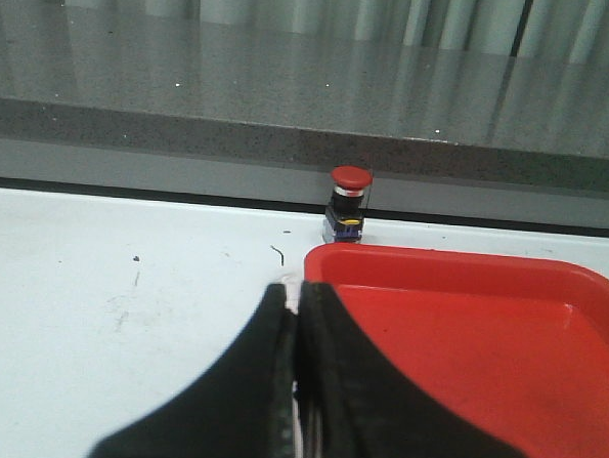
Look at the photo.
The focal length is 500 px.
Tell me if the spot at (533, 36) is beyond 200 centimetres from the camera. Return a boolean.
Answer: false
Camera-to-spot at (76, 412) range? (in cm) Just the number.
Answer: 30.0
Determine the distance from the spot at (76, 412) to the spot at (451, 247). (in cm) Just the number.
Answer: 37.0
